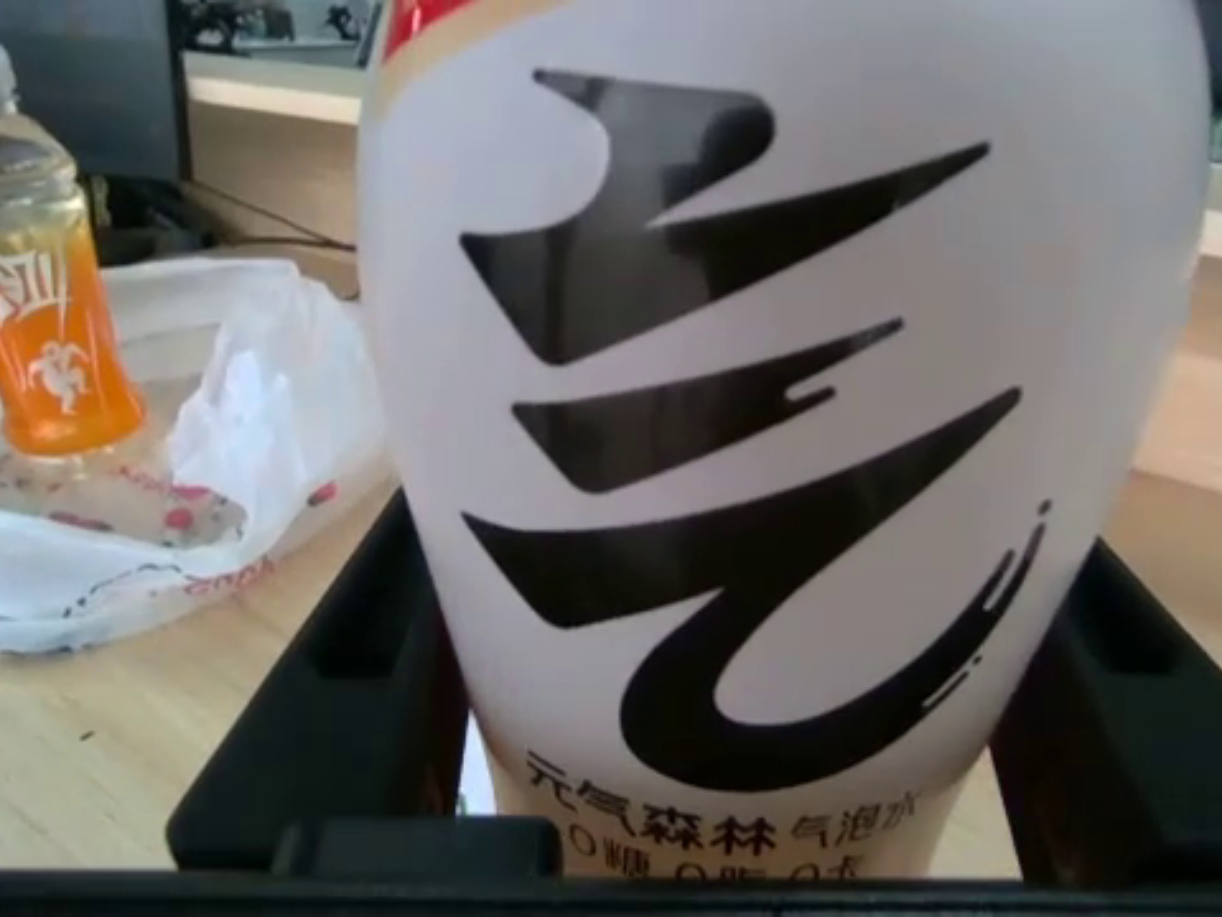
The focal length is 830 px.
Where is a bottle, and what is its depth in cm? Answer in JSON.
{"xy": [785, 436], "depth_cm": 5.9}
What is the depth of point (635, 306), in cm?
5.6
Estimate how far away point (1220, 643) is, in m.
0.36
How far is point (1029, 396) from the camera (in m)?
0.06
